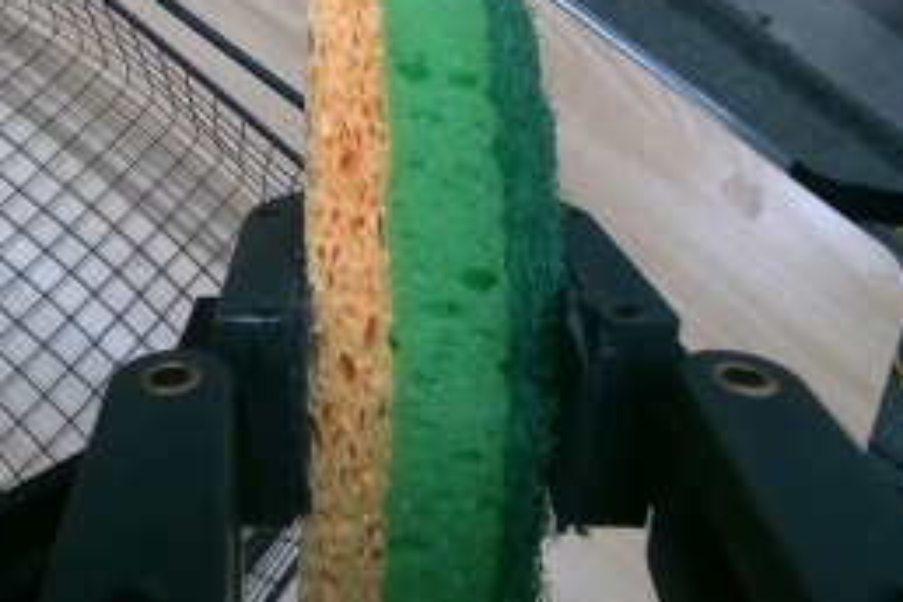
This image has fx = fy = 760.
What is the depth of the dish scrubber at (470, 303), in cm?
8.1
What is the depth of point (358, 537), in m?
0.077
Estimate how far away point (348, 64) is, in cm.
8.5
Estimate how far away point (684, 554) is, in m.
0.069
